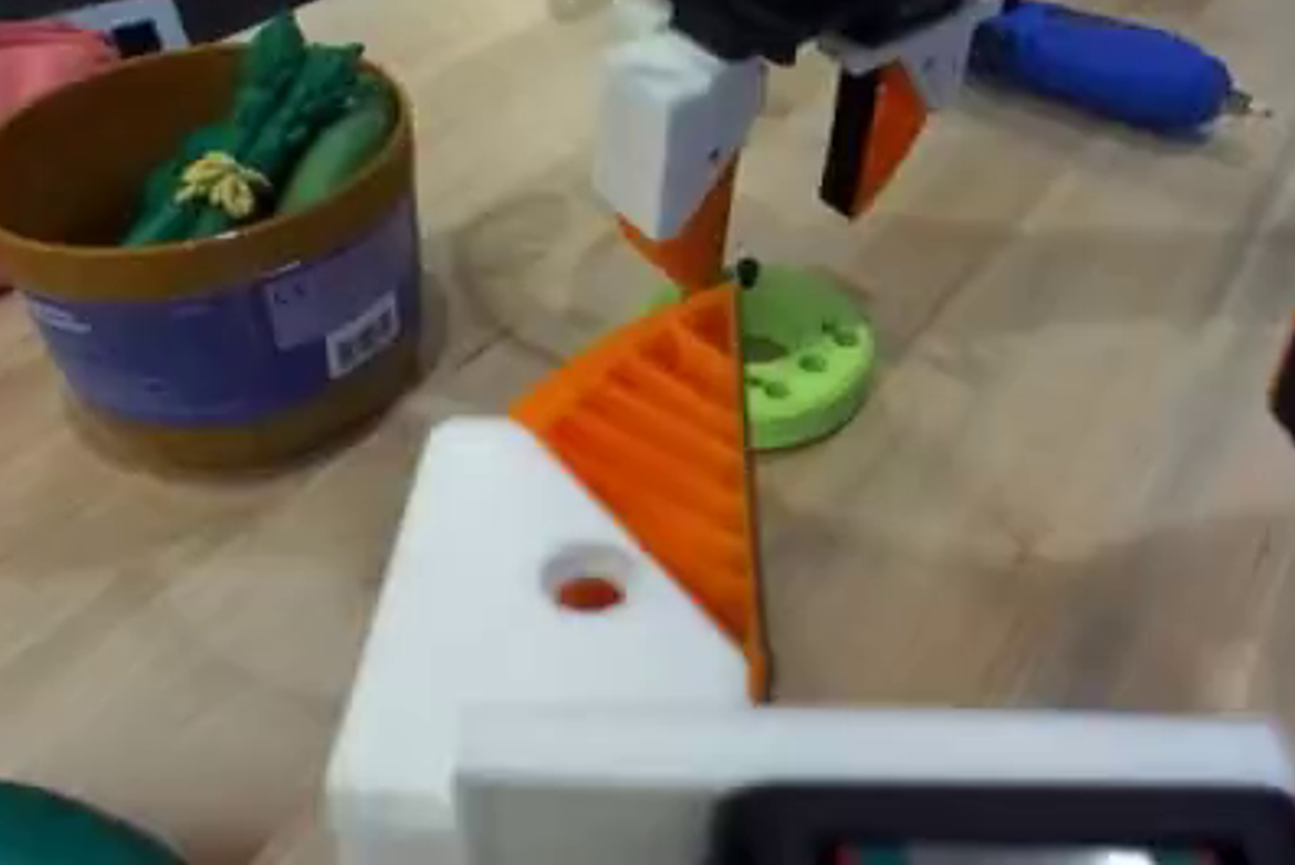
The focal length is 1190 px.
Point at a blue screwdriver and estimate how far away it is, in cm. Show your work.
Location: (1117, 66)
Endpoints: (1100, 116), (1130, 23)
Apparent size = √((1130 - 1100)² + (116 - 23)²) = 98 px
Real size ≈ 4.7 cm
Depth = focal length × real size / apparent size = 1190 × 4.7 / 98 = 57.1 cm
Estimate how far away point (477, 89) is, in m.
0.630
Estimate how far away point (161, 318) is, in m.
0.348
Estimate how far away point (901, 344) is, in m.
0.456
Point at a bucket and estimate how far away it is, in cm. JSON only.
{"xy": [233, 341], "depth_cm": 36.0}
